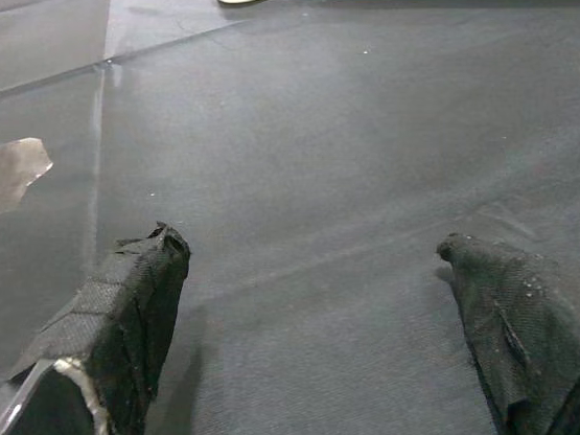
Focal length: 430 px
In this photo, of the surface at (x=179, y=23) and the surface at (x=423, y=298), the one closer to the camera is the surface at (x=423, y=298).
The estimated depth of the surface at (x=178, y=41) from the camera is 27.3 centimetres.
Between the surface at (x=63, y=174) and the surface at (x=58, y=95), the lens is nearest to the surface at (x=63, y=174).
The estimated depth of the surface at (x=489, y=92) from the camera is 17.3 centimetres.
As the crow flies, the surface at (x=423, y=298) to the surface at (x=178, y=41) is 23.5 centimetres.
